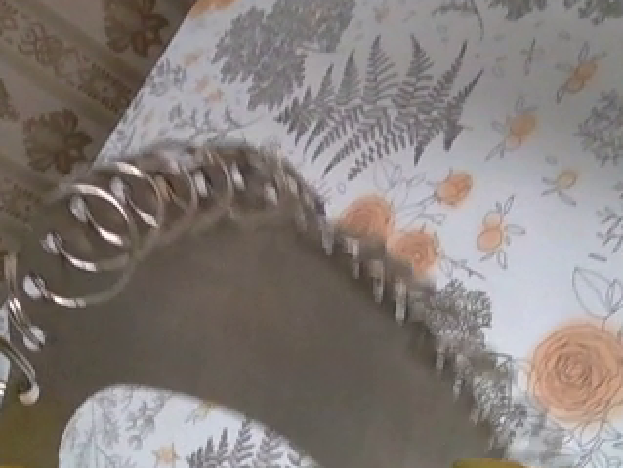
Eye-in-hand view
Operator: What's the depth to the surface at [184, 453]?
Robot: 0.435 meters.
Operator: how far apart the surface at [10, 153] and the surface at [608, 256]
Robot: 0.571 meters.
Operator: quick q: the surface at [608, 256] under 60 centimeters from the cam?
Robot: Yes.
